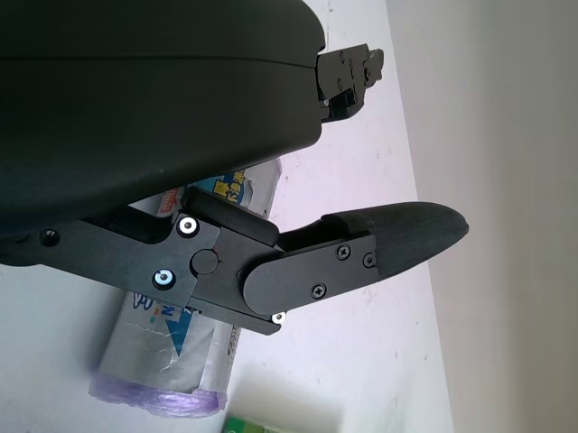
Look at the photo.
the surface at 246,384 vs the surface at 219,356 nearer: surface at 219,356
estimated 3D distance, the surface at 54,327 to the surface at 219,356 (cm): 5
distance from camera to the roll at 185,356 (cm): 10
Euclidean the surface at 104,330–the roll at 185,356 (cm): 3
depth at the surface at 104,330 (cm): 11
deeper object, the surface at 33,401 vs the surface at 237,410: surface at 237,410
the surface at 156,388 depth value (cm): 10
